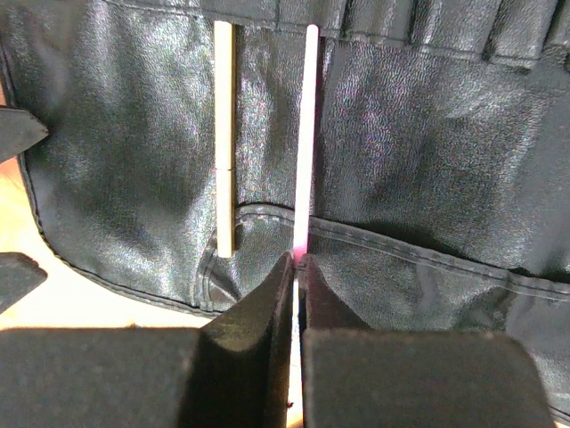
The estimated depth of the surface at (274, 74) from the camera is 13.9 centimeters.
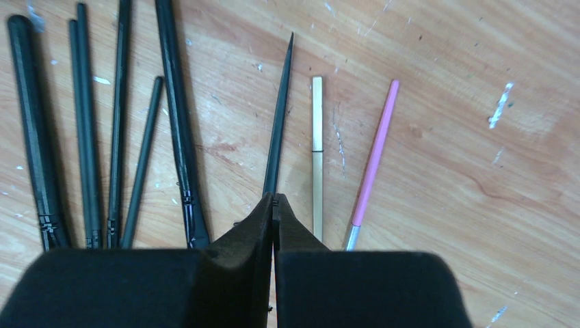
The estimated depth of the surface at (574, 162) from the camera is 16.6 centimeters.
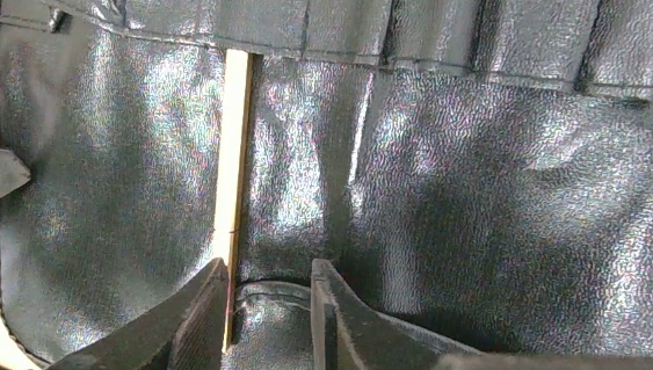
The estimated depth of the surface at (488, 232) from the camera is 13.0 centimeters.
